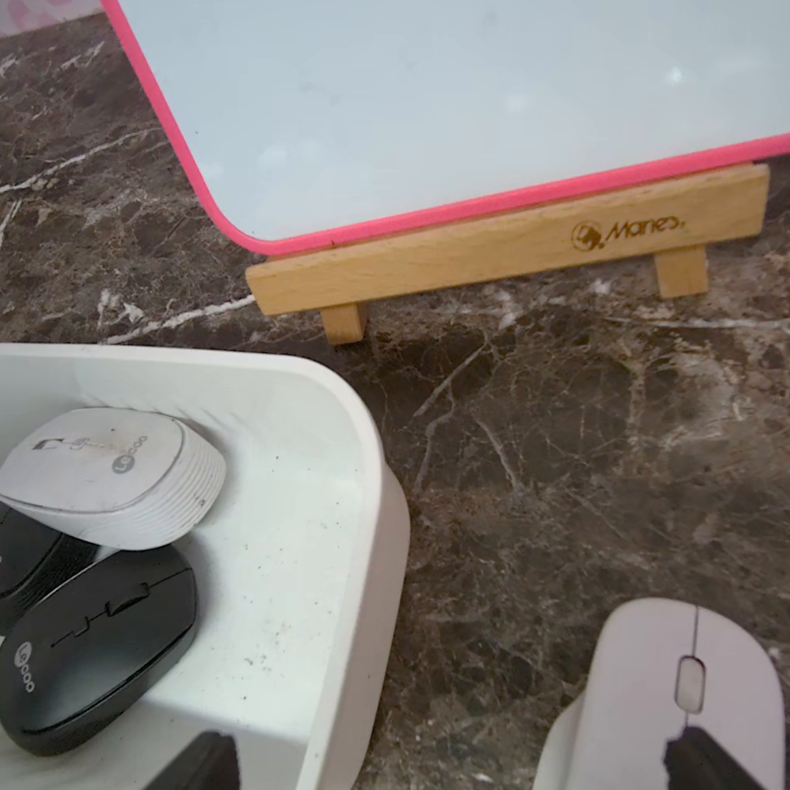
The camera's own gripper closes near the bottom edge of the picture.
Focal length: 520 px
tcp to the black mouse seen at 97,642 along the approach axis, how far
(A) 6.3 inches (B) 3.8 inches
B

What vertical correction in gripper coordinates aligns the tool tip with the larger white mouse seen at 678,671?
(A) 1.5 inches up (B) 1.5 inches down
B

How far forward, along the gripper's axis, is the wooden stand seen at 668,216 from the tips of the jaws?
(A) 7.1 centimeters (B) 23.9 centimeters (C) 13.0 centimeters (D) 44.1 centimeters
C

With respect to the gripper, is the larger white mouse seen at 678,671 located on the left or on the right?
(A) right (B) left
A

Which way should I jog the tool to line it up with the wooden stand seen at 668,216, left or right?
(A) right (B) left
A

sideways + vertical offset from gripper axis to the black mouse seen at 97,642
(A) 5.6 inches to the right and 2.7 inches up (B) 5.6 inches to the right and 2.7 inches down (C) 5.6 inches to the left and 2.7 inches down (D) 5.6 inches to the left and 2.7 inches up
C

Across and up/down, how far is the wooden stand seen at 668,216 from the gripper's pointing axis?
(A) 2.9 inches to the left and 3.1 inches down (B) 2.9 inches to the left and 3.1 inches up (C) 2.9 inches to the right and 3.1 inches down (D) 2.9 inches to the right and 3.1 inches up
D

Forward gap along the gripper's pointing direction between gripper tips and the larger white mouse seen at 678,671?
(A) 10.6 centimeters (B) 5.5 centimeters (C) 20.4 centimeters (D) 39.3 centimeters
B

